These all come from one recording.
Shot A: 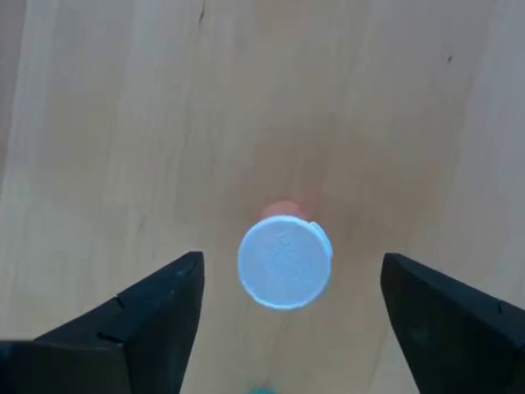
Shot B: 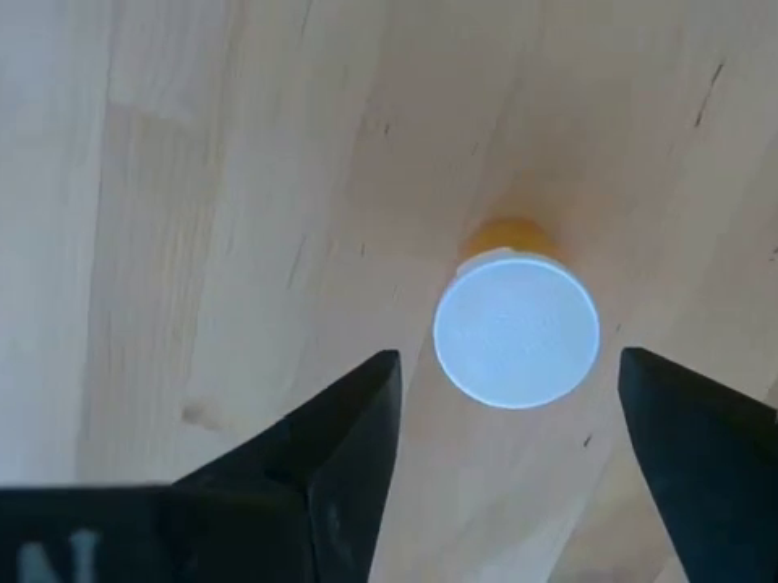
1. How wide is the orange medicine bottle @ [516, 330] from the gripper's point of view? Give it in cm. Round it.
5
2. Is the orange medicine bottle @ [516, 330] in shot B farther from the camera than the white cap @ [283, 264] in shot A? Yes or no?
yes
